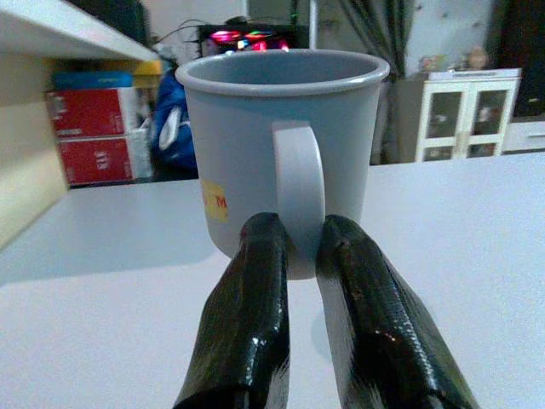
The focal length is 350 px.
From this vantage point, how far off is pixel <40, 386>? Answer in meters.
That's 0.26 m.
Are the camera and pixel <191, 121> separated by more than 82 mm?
Yes
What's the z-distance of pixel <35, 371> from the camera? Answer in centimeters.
27 cm or so.
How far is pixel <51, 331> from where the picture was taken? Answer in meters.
About 0.32 m from the camera.
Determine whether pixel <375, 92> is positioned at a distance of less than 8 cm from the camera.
No
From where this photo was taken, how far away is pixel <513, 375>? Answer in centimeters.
26 cm from the camera.
